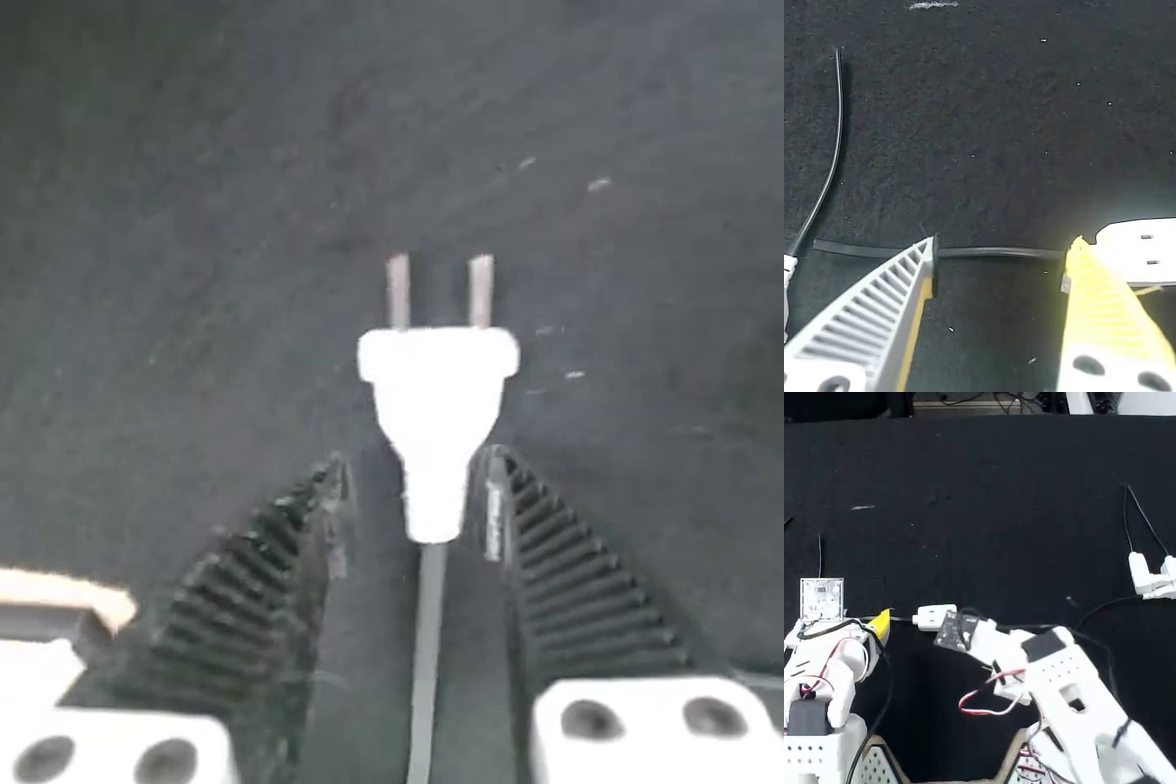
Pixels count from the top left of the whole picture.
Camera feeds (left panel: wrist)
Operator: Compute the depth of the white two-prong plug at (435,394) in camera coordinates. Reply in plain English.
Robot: The camera is separated from the white two-prong plug at (435,394) by 122mm.
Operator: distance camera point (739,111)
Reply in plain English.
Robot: The range from the camera to point (739,111) is 111mm.
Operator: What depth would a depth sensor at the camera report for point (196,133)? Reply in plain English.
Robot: The distance from the camera to point (196,133) is 110mm.
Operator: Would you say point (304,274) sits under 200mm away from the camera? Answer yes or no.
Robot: Yes.
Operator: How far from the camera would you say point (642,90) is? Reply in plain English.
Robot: The distance from the camera to point (642,90) is 109mm.
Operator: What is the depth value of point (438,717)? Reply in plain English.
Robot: Point (438,717) lies at roughly 155mm from the camera.
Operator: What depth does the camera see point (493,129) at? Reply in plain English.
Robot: In this image, the depth of point (493,129) is roughly 111mm.
